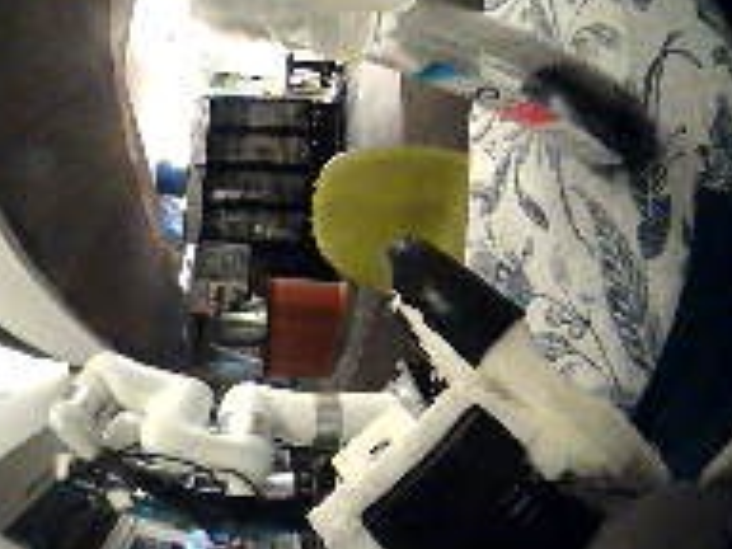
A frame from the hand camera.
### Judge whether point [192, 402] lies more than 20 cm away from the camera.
Yes.

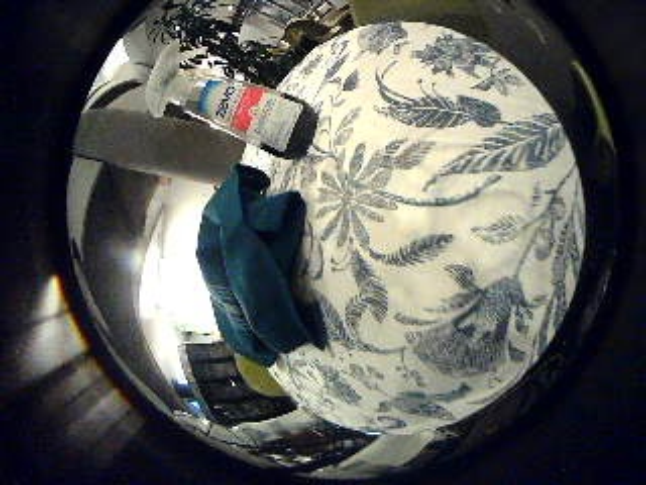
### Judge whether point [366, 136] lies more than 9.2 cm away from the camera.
Yes.

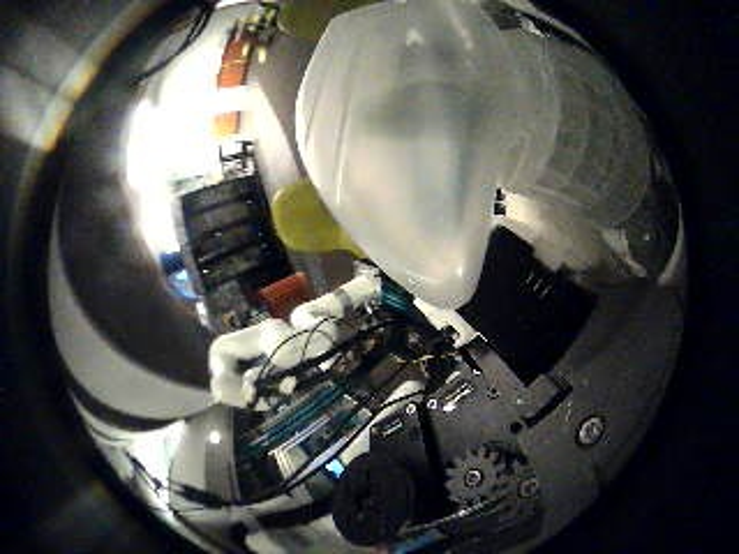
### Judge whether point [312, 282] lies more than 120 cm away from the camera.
Yes.

